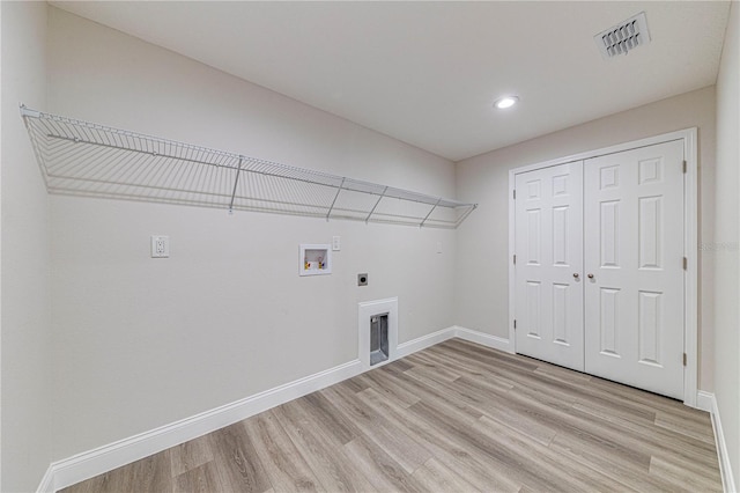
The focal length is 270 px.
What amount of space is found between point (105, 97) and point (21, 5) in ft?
1.31

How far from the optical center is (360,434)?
1762 millimetres

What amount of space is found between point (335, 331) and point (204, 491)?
1.28 m

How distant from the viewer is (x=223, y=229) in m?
1.84

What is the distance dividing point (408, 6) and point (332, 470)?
96.3 inches

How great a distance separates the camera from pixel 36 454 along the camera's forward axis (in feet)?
3.90

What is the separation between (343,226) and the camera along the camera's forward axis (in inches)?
98.5

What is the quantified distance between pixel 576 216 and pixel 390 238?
5.98 feet

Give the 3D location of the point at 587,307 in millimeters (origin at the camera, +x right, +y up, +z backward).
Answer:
(2065, -575, -2566)

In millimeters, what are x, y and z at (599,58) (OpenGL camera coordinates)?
(1439, 1178, -1698)

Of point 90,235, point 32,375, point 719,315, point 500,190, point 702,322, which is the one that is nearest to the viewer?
point 32,375

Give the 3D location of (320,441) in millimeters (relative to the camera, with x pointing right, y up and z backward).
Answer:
(-308, -1220, -1695)

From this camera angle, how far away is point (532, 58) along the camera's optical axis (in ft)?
5.60

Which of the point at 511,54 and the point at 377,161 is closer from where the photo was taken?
the point at 511,54

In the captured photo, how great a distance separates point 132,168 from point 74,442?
1462 mm

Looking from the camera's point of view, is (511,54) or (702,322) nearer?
(511,54)

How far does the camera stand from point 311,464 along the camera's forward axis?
1518mm

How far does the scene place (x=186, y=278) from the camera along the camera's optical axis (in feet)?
5.56

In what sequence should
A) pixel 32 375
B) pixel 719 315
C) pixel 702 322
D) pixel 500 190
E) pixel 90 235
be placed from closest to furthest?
pixel 32 375, pixel 90 235, pixel 719 315, pixel 702 322, pixel 500 190

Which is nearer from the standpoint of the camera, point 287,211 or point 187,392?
point 187,392

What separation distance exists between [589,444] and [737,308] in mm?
1093

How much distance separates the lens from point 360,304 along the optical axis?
8.57 ft

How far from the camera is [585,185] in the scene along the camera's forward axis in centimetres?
258
